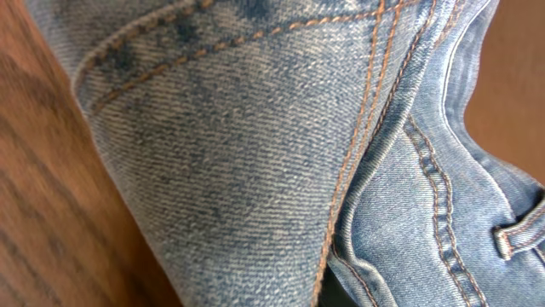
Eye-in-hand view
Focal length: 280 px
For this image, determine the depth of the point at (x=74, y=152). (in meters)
About 0.097 meters.
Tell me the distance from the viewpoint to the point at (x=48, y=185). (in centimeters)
The camera is 9.2 centimeters from the point at (x=48, y=185).
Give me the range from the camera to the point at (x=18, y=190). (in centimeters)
The depth is 8.8 centimeters.
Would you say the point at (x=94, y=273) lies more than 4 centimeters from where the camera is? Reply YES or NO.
YES
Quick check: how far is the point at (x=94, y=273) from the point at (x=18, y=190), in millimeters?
The distance is about 36 millimeters.
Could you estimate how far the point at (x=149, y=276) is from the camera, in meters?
I'd say 0.102 meters.
